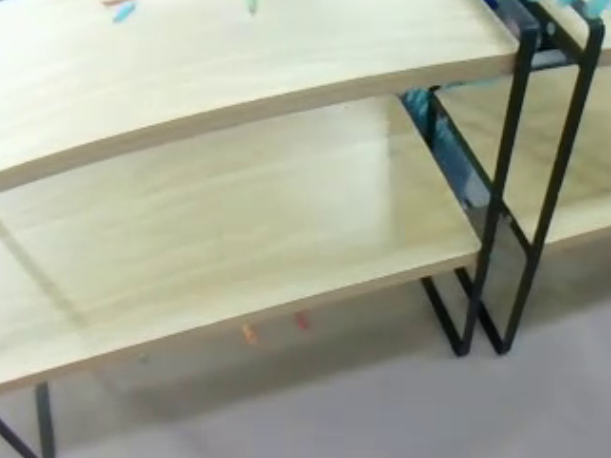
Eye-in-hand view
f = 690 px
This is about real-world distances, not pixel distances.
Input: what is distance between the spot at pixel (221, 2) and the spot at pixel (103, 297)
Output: 0.233 m
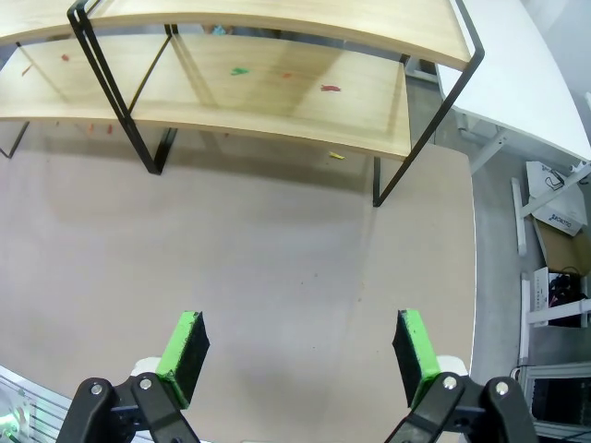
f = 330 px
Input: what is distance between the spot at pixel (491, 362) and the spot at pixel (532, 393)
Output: 0.283 m
